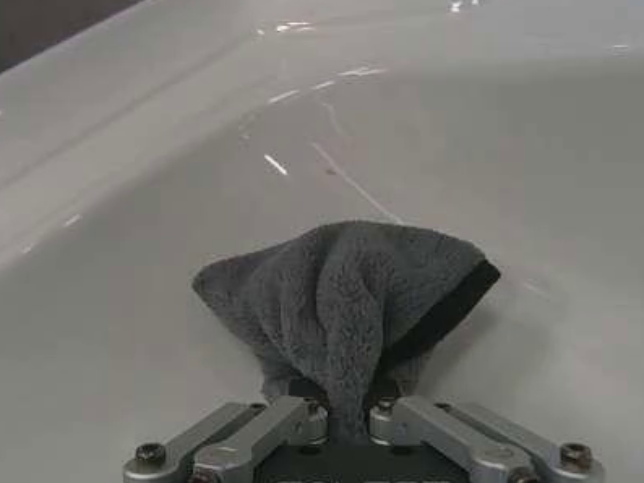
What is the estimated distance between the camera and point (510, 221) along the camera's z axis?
0.868 feet

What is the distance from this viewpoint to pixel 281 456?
0.475 feet

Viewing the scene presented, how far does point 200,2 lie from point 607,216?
288 mm

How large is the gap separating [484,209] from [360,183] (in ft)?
0.188

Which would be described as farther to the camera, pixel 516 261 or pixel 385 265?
pixel 516 261

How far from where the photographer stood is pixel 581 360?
24.8 centimetres

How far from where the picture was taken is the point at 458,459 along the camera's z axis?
13.6 cm

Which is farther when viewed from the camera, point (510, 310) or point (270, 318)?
point (510, 310)

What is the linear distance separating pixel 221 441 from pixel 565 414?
148 mm

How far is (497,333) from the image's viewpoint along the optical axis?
25.9cm

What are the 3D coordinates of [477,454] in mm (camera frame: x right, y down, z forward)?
(31, 43, 129)

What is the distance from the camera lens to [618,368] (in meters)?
0.242

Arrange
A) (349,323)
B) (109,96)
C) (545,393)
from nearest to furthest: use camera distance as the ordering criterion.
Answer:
(349,323) < (545,393) < (109,96)

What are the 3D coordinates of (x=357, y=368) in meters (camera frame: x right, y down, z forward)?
(0.010, 0.038, 0.188)

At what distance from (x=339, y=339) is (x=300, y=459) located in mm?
55

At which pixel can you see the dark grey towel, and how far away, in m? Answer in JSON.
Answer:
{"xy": [343, 292], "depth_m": 0.200}

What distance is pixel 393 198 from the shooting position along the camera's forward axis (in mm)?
289

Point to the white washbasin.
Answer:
(42, 206)

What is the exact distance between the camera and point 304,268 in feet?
0.695
